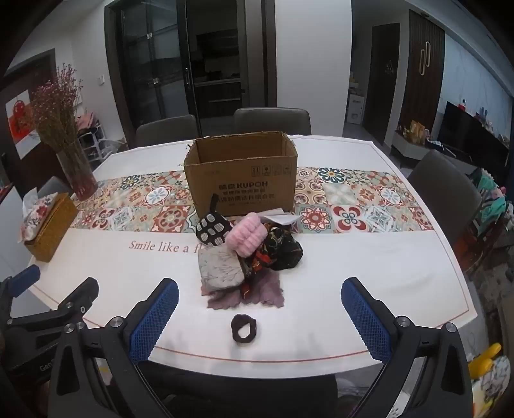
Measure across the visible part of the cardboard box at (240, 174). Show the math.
True size ≈ 22.9 cm
Edges: (186, 179), (296, 169)
Apparent size = √((296 − 186)² + (179 − 169)²) = 110 px
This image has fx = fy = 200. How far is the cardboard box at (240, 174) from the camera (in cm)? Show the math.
Distance = focal length × true size / apparent size = 200 × 22.9 / 110 = 41.6 cm
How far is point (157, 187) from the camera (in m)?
0.595
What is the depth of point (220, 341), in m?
0.280
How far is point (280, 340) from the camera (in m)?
0.280
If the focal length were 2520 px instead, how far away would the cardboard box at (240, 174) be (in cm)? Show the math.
Distance = focal length × true size / apparent size = 2520 × 22.9 / 110 = 524.6 cm
